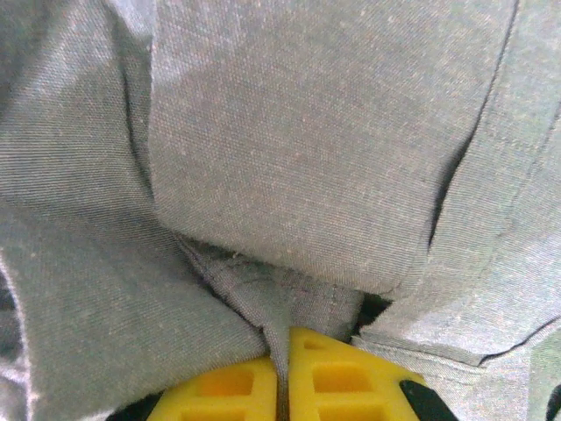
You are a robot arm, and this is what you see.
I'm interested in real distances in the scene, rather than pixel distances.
Prompt: Judging from the image, how far is pixel (x=472, y=179) from pixel (x=117, y=229)?
Response: 8.3 cm

Prompt: Using depth, how far is pixel (x=388, y=376) from pixel (x=79, y=192)?
Response: 7.4 cm

Prompt: Please report the distance between the lens and pixel (x=240, y=76).
Response: 6.6 cm

Prompt: What distance is there between pixel (x=240, y=76) and pixel (x=280, y=360)?
Response: 5.7 cm

Prompt: Given 20 cm, is pixel (x=280, y=360) nearer the camera than that? Return a boolean.
Response: True

